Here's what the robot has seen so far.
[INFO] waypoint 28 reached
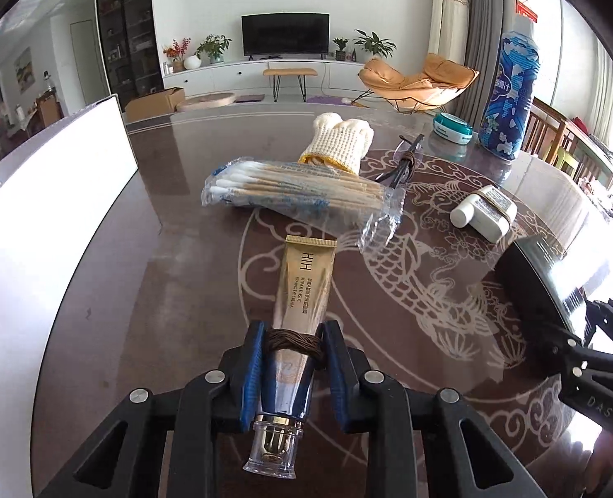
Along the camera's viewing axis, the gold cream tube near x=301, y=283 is 12 cm out.
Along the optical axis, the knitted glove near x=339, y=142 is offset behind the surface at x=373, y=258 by 4 cm.
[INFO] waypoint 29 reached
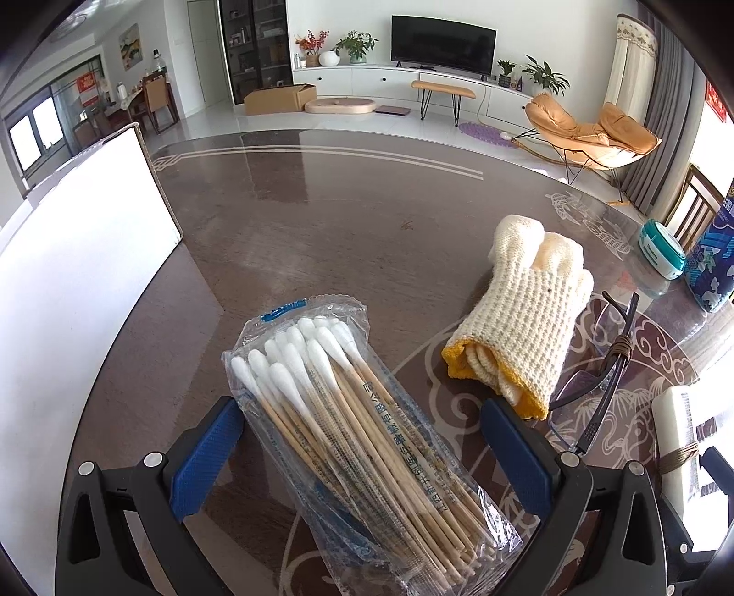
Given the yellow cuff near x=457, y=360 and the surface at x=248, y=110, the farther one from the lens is the surface at x=248, y=110.
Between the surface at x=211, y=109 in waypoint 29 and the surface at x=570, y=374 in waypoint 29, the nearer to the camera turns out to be the surface at x=570, y=374 in waypoint 29.
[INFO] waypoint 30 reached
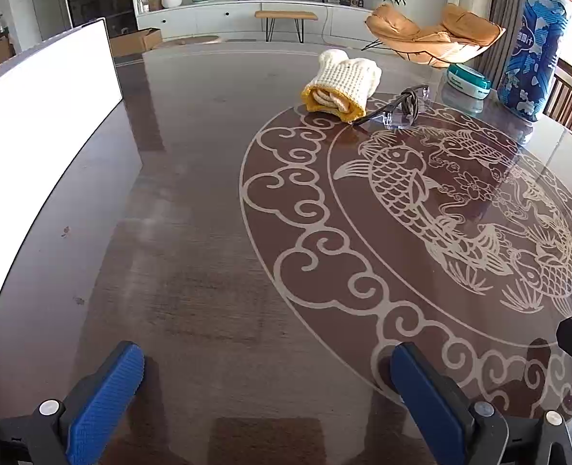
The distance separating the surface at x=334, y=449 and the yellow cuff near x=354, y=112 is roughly 23 cm.
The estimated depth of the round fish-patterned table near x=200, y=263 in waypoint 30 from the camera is 14 cm.
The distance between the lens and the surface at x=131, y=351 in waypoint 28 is 11 cm.
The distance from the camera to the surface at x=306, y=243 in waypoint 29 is 16 cm.
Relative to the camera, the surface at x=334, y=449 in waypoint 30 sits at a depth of 9 cm.
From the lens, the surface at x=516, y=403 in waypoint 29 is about 9 cm away.
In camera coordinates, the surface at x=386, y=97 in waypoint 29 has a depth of 193 cm.
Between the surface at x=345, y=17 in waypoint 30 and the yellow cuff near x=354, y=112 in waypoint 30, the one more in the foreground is the yellow cuff near x=354, y=112 in waypoint 30.
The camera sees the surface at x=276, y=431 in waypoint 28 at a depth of 7 cm.
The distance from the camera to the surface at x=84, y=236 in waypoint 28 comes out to 16 cm.
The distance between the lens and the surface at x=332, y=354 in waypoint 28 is 9 cm.
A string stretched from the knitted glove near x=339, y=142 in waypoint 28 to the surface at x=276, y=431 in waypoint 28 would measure 20 cm.
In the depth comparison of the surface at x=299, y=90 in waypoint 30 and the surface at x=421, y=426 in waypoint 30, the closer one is the surface at x=421, y=426 in waypoint 30.
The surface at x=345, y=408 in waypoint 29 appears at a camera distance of 8 cm.
